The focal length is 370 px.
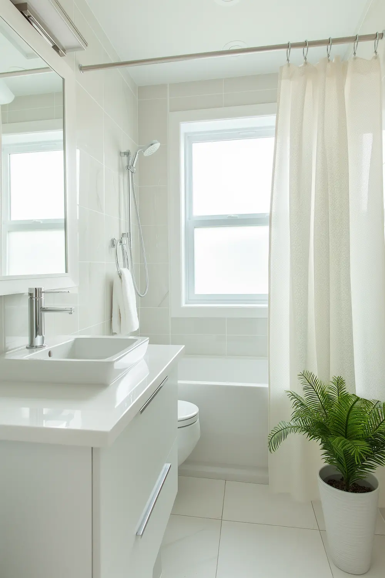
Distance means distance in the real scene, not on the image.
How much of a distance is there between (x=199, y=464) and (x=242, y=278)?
1.45 m

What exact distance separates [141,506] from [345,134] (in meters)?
1.76

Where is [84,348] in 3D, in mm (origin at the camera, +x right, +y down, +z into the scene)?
(-419, 233, 1439)

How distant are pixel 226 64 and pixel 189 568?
285 cm

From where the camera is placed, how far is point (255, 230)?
297 centimetres

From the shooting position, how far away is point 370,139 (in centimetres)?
174

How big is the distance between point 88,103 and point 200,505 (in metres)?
2.12

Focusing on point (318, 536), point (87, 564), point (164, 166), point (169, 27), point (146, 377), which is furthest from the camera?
point (164, 166)

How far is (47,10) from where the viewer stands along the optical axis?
1340 mm

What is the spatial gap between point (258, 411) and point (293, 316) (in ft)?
1.90

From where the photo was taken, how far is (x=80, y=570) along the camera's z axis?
0.75 m

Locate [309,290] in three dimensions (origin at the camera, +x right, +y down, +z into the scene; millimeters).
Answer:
(589, 9, 1858)

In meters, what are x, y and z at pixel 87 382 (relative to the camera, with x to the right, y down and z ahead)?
(-0.29, 0.26, 1.01)

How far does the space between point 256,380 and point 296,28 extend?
2.28 metres

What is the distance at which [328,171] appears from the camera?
179 centimetres

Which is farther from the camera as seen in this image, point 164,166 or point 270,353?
point 164,166

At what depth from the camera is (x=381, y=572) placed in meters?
1.44

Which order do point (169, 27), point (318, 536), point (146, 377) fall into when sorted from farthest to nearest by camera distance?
point (169, 27) > point (318, 536) > point (146, 377)

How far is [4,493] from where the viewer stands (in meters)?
0.78

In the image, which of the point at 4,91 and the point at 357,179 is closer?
the point at 4,91

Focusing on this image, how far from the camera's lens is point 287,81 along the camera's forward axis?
6.09 feet

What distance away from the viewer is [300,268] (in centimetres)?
182
